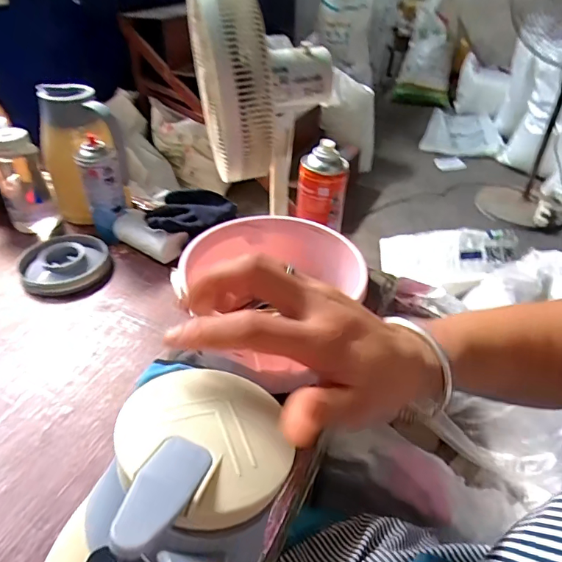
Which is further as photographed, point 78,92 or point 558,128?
point 558,128

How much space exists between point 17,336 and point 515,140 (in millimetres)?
2552

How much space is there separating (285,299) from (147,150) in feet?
6.855

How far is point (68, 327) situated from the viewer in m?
0.645

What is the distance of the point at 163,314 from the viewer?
662mm

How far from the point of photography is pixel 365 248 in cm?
198.4

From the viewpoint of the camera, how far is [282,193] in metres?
1.081

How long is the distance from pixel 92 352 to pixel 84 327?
0.172 ft

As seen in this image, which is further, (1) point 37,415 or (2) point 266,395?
(1) point 37,415

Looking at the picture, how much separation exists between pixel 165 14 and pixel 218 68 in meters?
1.270

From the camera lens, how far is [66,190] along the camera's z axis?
33.85 inches

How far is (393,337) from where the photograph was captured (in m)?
0.278

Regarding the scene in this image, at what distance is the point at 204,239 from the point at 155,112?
1.782 m

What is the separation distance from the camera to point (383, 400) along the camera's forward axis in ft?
0.827

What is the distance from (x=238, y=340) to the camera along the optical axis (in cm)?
22.9

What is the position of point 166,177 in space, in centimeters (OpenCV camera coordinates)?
(-56.9, -51.4, 223.4)

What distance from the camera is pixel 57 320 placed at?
0.658 metres

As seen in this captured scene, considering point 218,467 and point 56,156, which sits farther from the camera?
point 56,156

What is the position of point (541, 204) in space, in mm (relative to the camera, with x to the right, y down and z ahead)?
(1280, -379, 2211)

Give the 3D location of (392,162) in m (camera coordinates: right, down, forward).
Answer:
(0.698, -0.740, 2.813)

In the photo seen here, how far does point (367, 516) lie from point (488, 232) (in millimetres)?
1361

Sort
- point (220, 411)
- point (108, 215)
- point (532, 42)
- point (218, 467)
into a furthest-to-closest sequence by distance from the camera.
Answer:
point (532, 42) → point (108, 215) → point (220, 411) → point (218, 467)

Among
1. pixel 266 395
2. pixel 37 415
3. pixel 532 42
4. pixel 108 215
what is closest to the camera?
pixel 266 395
